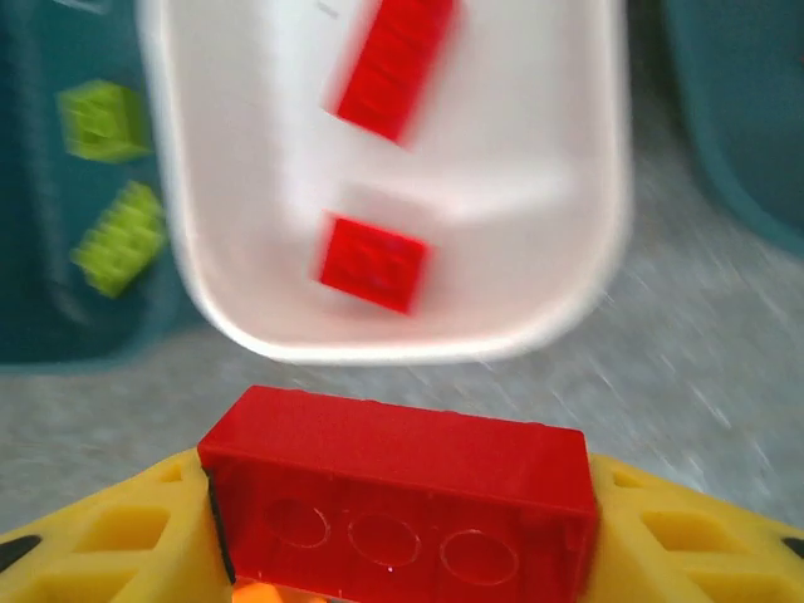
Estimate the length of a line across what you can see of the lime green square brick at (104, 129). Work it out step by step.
True size ≈ 4.1 cm
Endpoints: (98, 80), (109, 162)
Size in the image = √((109 - 98)² + (162 - 80)²) = 83 px
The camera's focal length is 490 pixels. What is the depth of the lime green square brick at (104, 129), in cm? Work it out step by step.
Depth = focal length · true size / size in the image = 490 · 4.1 / 83 = 24.2 cm
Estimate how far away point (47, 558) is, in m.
0.058
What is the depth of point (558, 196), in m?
0.205
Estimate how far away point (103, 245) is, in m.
0.273
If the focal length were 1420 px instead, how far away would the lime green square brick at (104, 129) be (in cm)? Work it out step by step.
Depth = focal length · true size / size in the image = 1420 · 4.1 / 83 = 70.1 cm
